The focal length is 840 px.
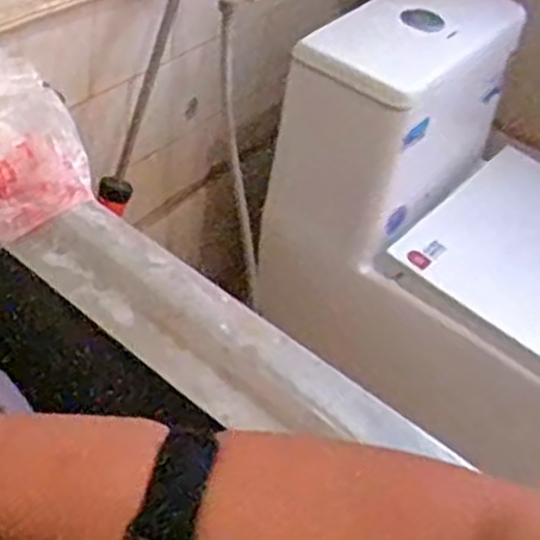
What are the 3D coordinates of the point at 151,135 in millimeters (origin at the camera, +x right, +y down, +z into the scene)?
(-167, -190, 1175)

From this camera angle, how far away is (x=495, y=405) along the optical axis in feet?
3.675

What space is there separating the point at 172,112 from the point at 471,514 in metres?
0.861

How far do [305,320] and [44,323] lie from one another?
2.342 ft

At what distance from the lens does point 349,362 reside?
1.219 m

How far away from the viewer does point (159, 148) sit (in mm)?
1187

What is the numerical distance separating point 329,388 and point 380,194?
578 mm

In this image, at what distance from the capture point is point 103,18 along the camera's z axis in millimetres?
909

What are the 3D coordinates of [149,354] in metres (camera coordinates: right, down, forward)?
(-0.072, 0.049, 0.508)

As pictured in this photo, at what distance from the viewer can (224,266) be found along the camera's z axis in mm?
1313

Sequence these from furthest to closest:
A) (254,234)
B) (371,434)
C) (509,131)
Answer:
(509,131)
(254,234)
(371,434)

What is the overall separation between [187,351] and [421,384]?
0.704 meters

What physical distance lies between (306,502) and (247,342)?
15.6 centimetres

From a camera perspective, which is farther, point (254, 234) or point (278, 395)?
point (254, 234)

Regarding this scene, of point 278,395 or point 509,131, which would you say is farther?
point 509,131

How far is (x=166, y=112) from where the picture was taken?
1.152m

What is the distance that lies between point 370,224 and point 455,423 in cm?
29.0

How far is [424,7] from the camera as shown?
1.028 meters

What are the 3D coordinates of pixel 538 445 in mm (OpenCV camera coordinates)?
(317, 203, 1122)

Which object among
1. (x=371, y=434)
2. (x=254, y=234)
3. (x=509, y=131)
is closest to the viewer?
(x=371, y=434)

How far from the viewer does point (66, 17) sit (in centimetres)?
83.0

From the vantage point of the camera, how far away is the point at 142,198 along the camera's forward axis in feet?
4.042

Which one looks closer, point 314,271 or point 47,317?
point 47,317
